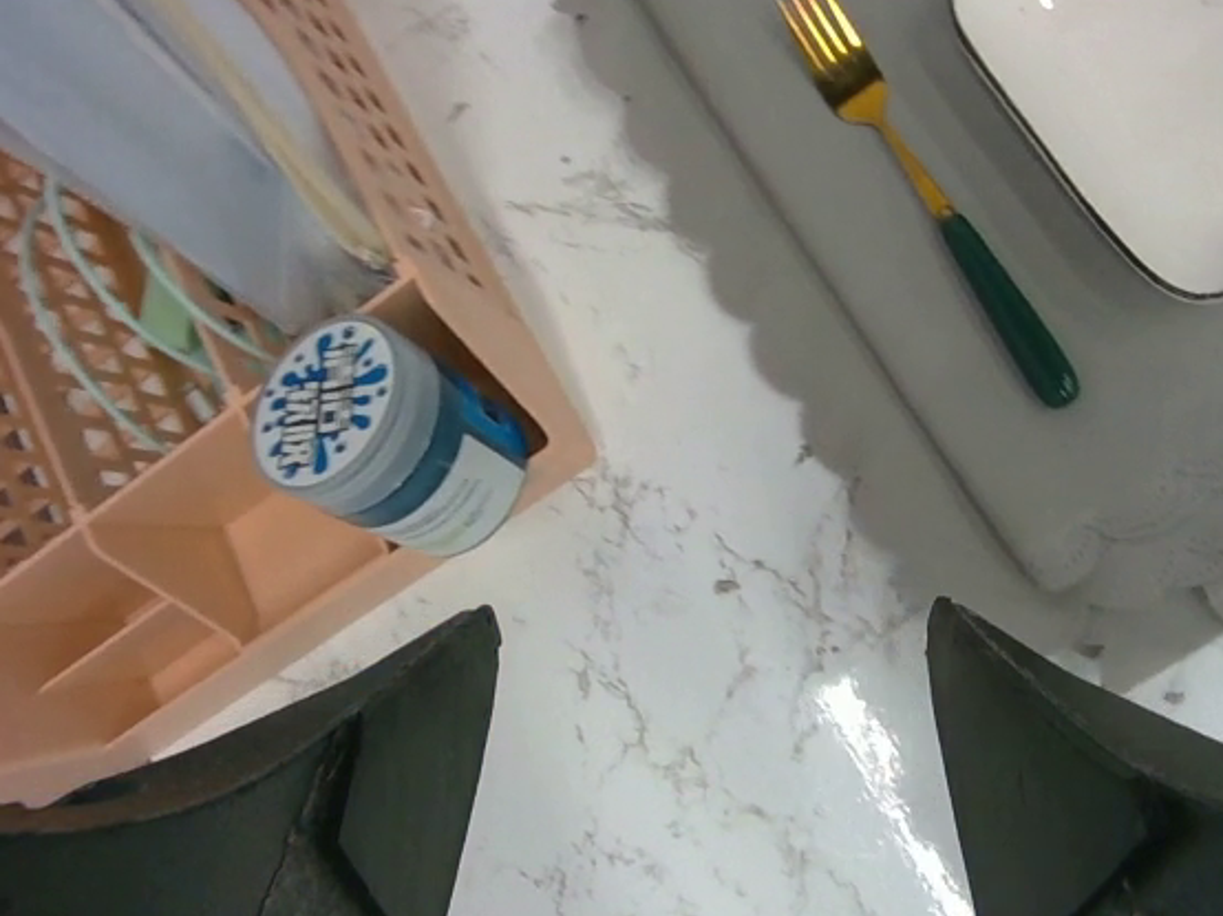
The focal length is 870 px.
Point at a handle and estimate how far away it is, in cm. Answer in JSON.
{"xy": [1018, 325], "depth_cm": 31.1}
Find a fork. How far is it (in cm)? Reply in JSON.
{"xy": [846, 73], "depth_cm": 33.6}
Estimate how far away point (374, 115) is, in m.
0.357
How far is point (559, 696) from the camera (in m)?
0.362
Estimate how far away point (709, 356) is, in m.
0.355
